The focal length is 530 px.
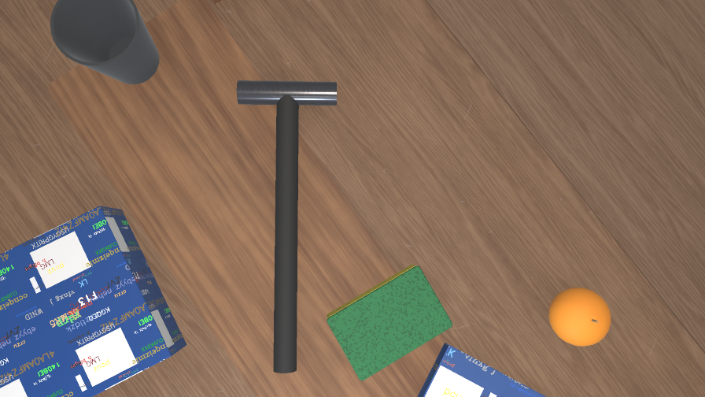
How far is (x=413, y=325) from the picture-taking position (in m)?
0.56

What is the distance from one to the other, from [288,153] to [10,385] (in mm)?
356

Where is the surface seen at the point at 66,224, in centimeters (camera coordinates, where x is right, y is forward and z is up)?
(-28.7, 52.9, -2.6)

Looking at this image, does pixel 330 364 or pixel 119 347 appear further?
pixel 330 364

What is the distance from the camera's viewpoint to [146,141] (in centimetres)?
59.7

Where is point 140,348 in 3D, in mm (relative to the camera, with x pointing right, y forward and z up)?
(-210, 523, -148)

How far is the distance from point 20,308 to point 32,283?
0.03 metres

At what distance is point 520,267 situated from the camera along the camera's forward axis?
0.61 metres

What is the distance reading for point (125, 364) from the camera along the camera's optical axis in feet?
1.71

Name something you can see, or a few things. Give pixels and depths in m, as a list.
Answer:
- sponge (389,321): 0.555 m
- cup (105,38): 0.584 m
- hammer (286,198): 0.574 m

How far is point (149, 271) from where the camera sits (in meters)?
0.58

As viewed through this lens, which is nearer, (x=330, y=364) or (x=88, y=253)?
(x=88, y=253)

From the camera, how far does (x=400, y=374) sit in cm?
58.9

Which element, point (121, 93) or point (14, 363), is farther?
point (121, 93)

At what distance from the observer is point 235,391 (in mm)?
580

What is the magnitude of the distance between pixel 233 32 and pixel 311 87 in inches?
4.70

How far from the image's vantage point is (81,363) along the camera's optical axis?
0.52 m

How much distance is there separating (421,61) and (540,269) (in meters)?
0.28
